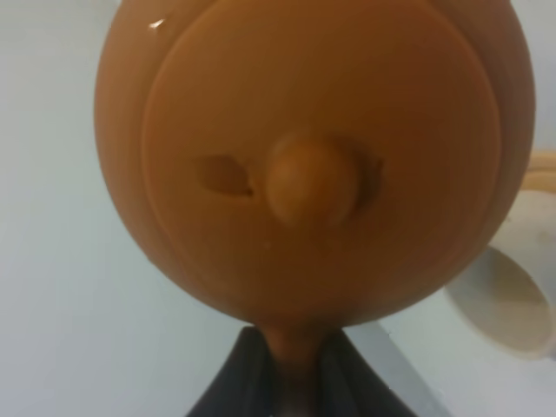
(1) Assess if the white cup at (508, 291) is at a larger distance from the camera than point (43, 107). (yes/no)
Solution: no
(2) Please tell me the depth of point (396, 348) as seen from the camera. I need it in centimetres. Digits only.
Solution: 34.4
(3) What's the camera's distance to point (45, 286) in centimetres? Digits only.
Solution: 37.5
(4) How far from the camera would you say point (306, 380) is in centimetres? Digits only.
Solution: 10.0
